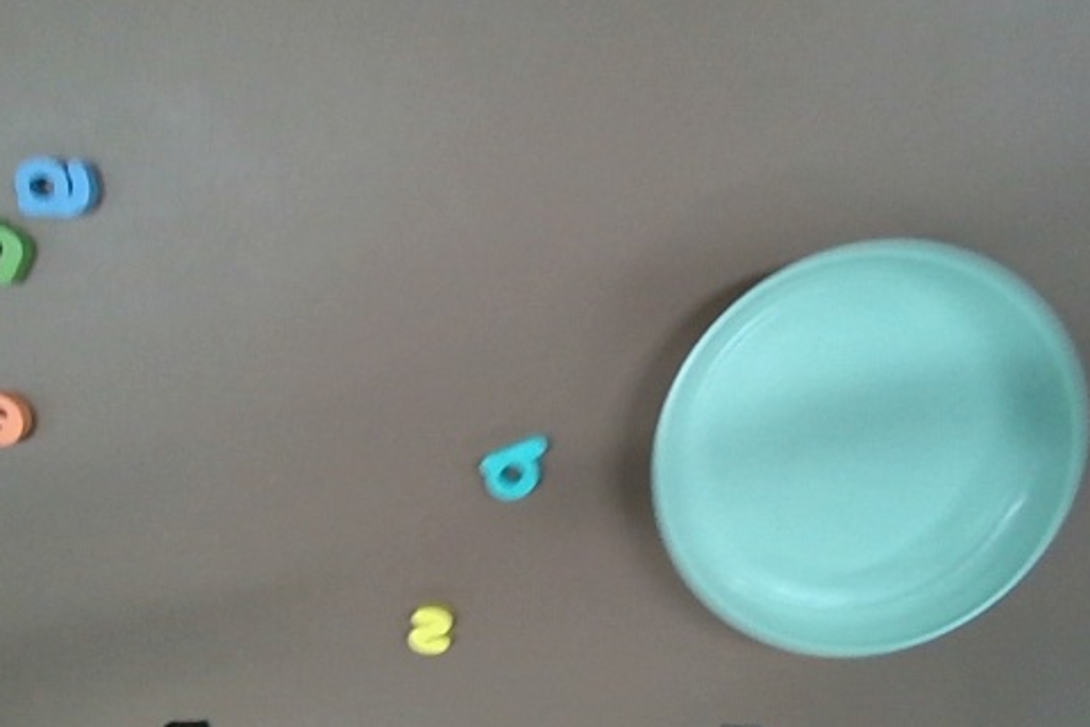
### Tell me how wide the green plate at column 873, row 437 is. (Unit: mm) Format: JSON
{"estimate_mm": 201}

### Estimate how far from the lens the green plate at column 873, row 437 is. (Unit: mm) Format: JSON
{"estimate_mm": 422}

